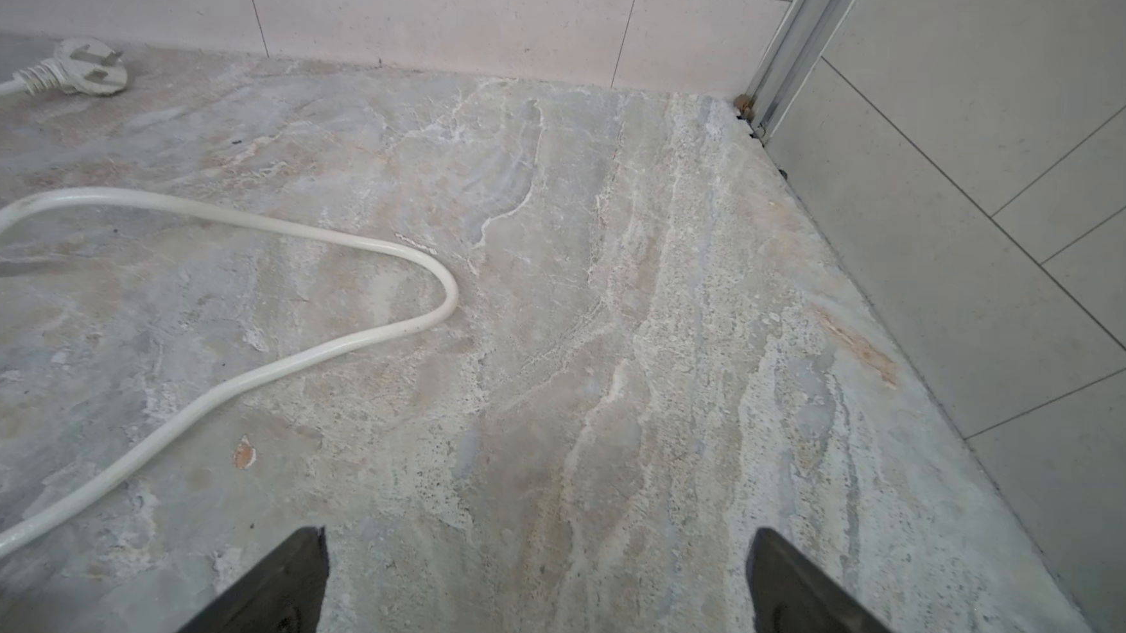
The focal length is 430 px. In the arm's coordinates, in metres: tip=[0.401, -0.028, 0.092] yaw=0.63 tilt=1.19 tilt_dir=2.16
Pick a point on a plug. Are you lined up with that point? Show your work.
Plug: at (87, 69)
Spot straight below the gripper: (503, 611)
Offset right in the picture ≈ -0.305 m
Offset up in the picture ≈ 0.283 m
Picture right, in the arm's axes = (cos(yaw), sin(yaw)) = (cos(0.63), sin(0.63)) = (0.808, 0.589)
Picture up, in the arm's axes = (-sin(yaw), cos(yaw)) = (-0.589, 0.808)
Move = offset right · picture right + offset up · picture up = -0.305 · (0.808, 0.589) + 0.283 · (-0.589, 0.808) = (-0.413, 0.049) m
Target = tip + move = (0.401, -0.028) + (-0.413, 0.049) = (-0.012, 0.021) m
Length of the move = √((-0.413)² + 0.049²) = 0.416 m
Lined up (within 0.02 m)? 0.416 ≥ 0.02, so no
